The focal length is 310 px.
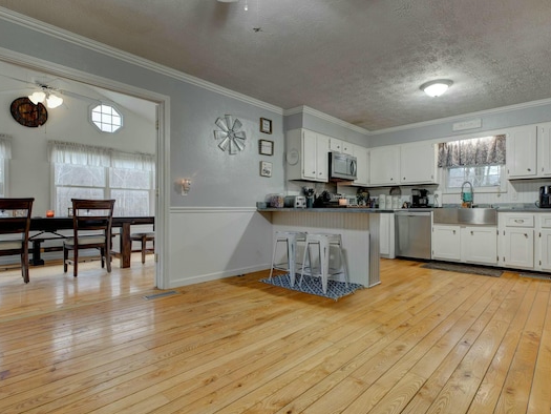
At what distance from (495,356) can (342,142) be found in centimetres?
422

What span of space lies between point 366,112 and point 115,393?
15.9 feet

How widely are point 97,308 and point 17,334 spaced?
0.63m

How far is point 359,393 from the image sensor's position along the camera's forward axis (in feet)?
5.04

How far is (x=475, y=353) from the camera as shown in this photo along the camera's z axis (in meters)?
1.94

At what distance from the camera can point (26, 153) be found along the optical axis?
530 cm

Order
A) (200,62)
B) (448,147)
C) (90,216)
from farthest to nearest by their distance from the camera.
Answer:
(448,147) > (90,216) > (200,62)

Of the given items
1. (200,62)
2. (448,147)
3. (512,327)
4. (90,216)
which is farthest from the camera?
(448,147)

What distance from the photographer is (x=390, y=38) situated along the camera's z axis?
2823 mm

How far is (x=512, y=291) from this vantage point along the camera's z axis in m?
3.37

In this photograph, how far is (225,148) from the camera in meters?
4.08

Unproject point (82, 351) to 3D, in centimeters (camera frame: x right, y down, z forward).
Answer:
(-123, 92, 202)

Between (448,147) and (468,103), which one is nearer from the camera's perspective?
(468,103)

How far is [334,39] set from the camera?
2854 mm

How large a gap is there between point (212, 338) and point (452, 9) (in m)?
3.04

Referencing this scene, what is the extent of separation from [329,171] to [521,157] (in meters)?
2.82

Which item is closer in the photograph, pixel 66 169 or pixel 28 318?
pixel 28 318

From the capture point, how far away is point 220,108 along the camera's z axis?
4.07 m

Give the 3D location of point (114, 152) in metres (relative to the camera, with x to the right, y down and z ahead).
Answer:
(-3.19, -1.08, 6.31)

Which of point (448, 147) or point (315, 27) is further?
point (448, 147)

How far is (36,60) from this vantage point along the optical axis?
2669 mm

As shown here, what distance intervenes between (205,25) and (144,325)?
8.18ft

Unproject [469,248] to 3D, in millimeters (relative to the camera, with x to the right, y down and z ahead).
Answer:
(2931, 625, 4687)
